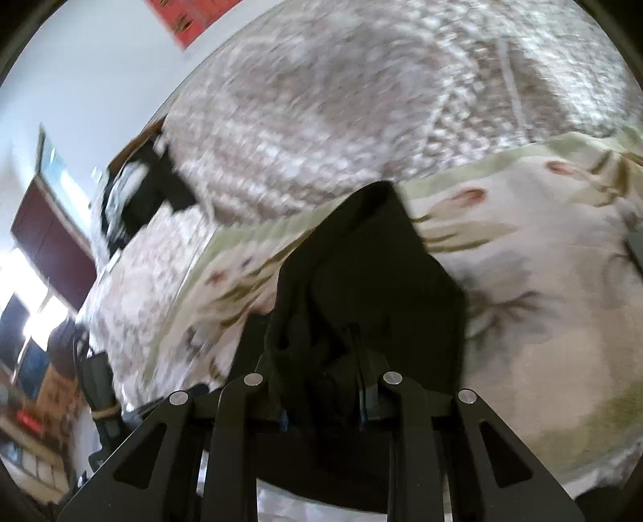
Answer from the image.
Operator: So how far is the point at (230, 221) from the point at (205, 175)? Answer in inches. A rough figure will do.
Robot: 6 in
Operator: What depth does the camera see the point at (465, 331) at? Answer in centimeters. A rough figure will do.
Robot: 19 cm
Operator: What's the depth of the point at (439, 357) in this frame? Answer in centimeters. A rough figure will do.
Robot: 17 cm
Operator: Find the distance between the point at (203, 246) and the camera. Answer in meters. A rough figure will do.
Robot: 0.61 m
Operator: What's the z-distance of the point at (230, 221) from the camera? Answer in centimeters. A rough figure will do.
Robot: 64 cm
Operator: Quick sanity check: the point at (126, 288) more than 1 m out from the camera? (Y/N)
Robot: N
